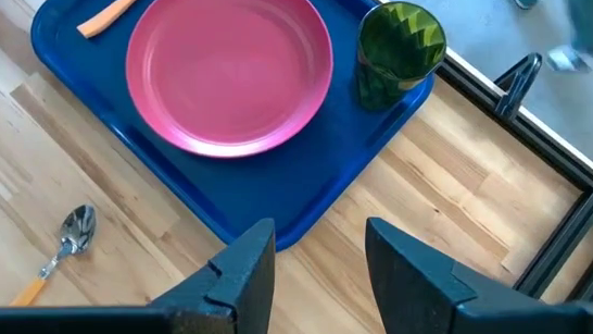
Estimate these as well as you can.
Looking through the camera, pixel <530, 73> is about 431mm away.
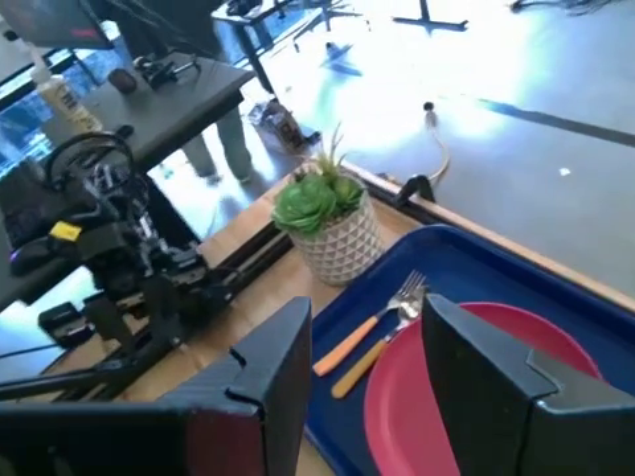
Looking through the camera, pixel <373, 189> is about 796mm away.
